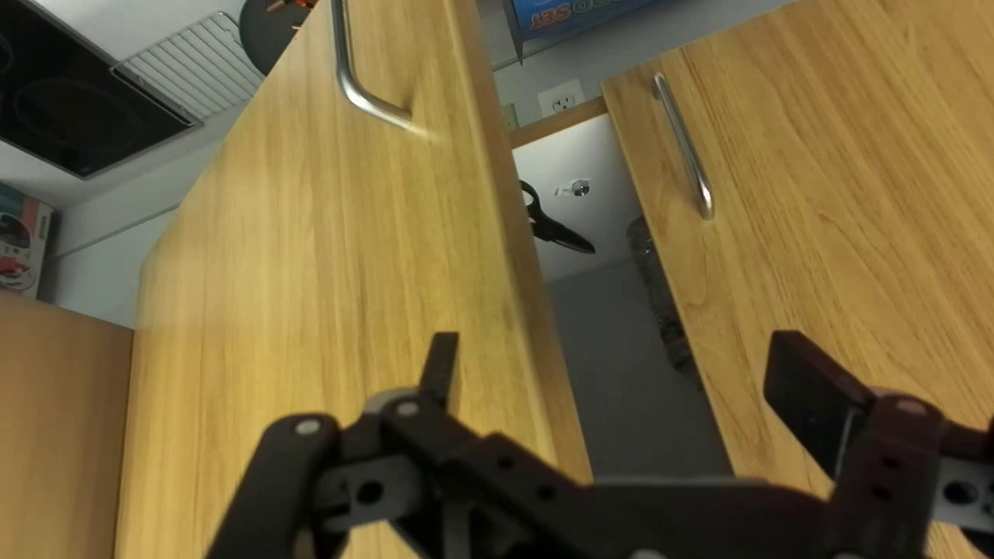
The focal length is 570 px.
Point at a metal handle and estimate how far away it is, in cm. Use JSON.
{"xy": [705, 200], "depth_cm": 34.7}
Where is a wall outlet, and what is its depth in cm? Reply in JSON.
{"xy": [561, 95], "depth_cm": 86.6}
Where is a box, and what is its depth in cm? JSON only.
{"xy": [26, 214], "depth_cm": 115.8}
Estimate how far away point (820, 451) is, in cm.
13.3
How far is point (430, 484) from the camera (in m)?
0.101
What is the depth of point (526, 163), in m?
0.495
